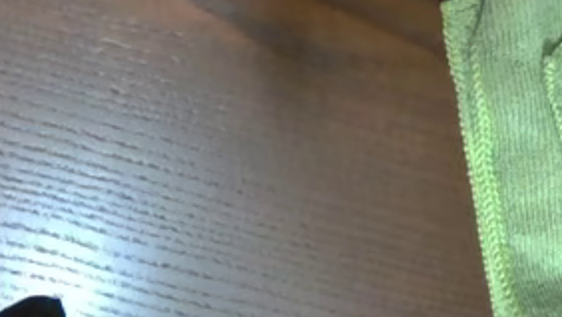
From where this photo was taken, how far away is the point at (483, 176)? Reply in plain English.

It's about 20.8cm away.

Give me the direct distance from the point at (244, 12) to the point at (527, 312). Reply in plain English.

approx 13.4cm

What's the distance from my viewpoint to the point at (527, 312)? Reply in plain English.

Estimated at 21.2cm.

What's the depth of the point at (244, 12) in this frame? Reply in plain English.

It's about 20.1cm away.

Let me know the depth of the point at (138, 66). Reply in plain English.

Close to 20.3cm.

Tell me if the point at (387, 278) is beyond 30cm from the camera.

no

